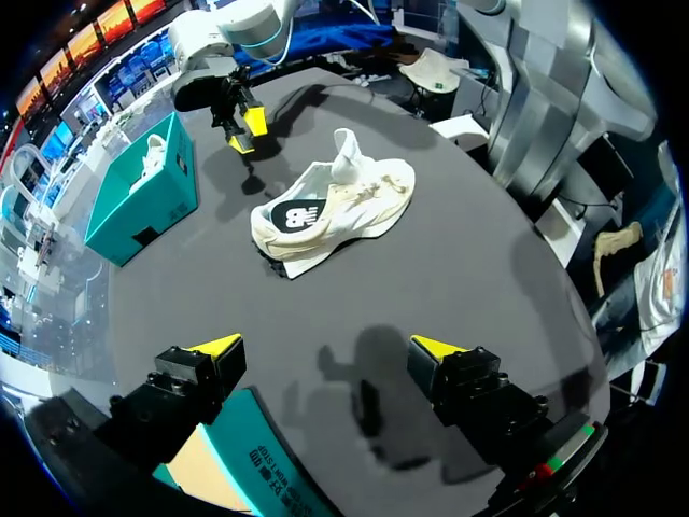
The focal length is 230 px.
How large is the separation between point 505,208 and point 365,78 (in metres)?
2.789

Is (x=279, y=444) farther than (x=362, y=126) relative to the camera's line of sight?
No

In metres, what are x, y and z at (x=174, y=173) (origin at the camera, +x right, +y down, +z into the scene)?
(-0.336, -0.173, 0.360)

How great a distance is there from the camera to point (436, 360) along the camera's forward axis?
0.265 ft

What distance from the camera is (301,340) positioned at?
30.9 cm

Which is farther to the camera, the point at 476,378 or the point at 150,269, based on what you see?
the point at 150,269

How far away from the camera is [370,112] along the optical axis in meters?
0.535

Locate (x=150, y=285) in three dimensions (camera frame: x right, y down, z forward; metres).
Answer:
(-0.407, 0.061, 0.369)

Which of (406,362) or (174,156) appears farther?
(174,156)

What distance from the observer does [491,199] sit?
1.255ft

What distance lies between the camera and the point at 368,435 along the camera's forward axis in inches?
9.52

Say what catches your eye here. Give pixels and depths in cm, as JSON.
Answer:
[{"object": "sneaker", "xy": [335, 206], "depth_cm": 28.5}]

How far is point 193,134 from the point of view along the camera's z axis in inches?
24.31

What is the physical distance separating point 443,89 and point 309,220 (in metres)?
1.968

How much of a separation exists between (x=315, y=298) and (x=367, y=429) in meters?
0.209

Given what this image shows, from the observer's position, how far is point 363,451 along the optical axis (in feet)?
0.758

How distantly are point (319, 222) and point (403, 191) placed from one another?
5.85 inches

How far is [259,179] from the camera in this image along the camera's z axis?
1.487ft
